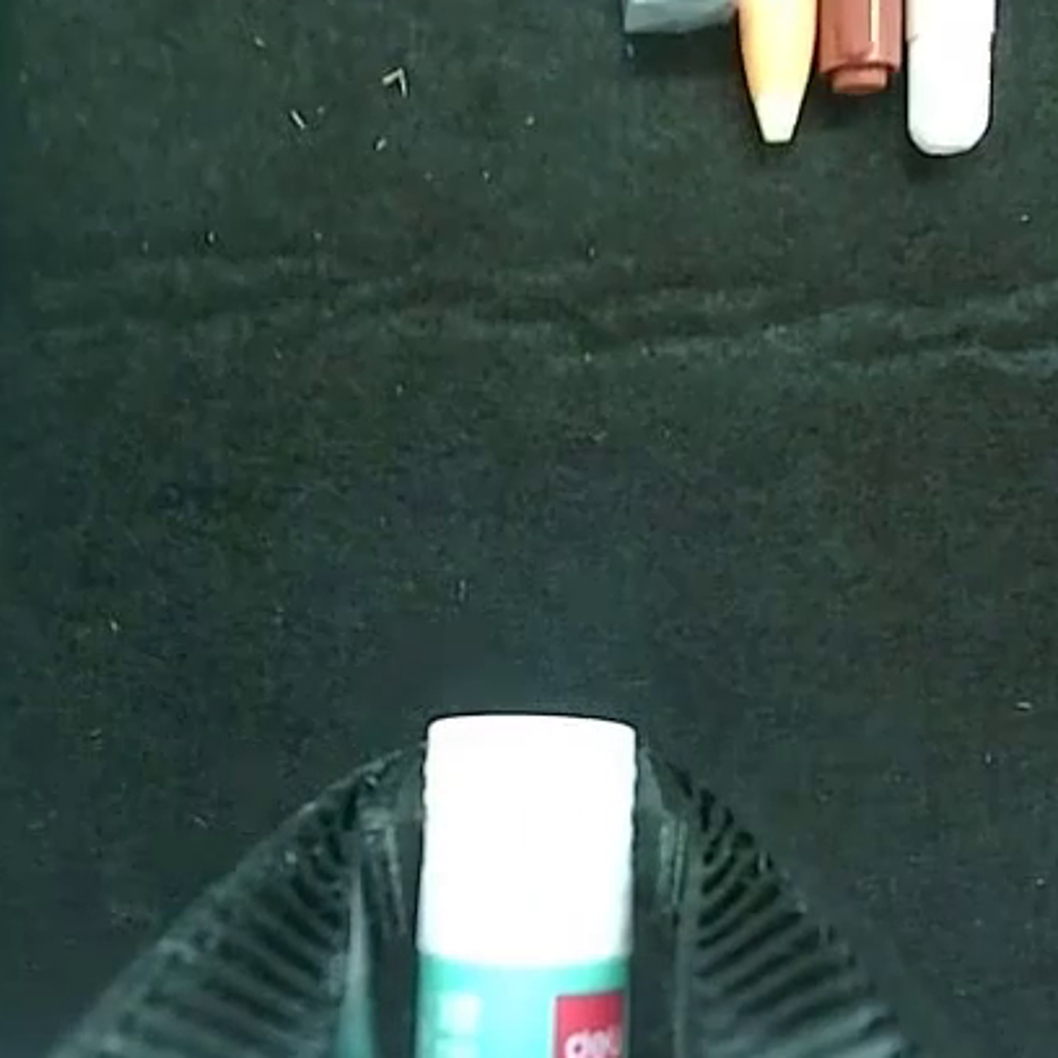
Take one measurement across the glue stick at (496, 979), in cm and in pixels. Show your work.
Physical size ≈ 2.0 cm
Opposite edges: (422, 978), (626, 983)
Size in the image = sqrt((626 - 422)^2 + (983 - 978)^2) = 204 px
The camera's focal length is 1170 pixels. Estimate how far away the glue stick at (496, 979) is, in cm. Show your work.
Distance = focal length * physical size / size in the image = 1170 * 2.0 / 204 = 11.5 cm
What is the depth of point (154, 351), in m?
0.20
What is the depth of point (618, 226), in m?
0.20
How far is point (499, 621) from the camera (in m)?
0.21
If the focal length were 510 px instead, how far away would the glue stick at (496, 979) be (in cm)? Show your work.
Distance = focal length * physical size / size in the image = 510 * 2.0 / 204 = 5.0 cm
